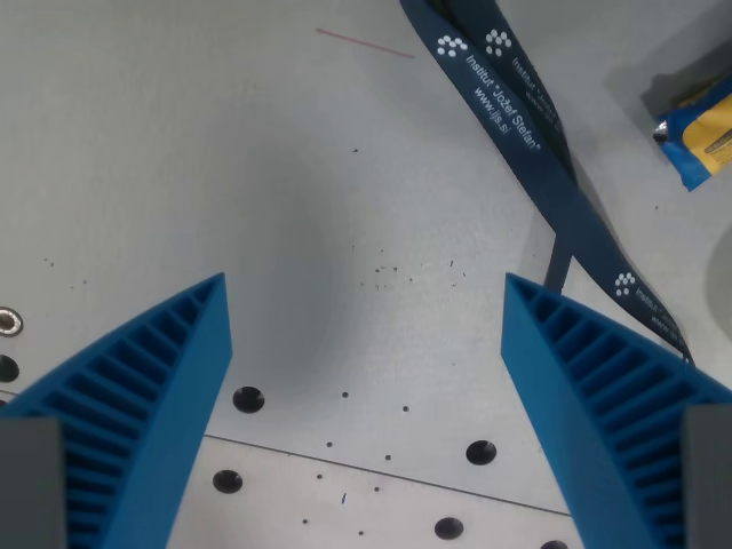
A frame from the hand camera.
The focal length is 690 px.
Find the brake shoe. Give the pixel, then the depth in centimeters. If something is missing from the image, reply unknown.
unknown

Length of the straight line joining point (x=609, y=128) and point (x=199, y=161)? Use centimeters.
19.7

If I'm looking through this camera, how far away is point (x=311, y=221)? Use centimeters.
35.1

Do you have the dark blue lanyard in sight?
Yes.

